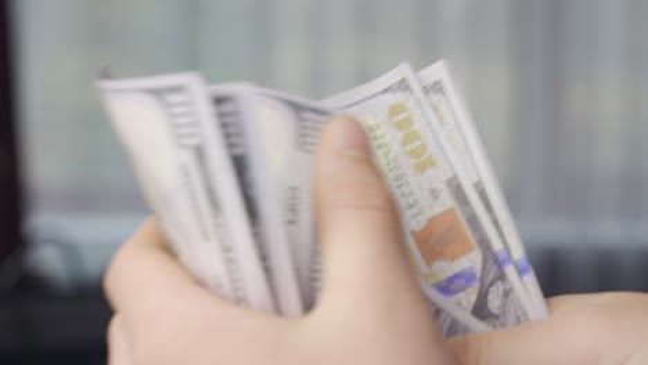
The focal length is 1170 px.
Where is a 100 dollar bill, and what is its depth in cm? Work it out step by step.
Location: (436, 202)
Endpoints: (373, 83), (503, 324)
Size in pixels = √((503 − 373)² + (324 − 83)²) = 274 px
Physical size ≈ 9.0 cm
Distance = focal length × physical size / size in pixels = 1170 × 9.0 / 274 = 38.4 cm
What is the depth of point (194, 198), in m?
0.32
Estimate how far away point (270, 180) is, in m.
0.32
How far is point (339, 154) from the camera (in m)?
0.31
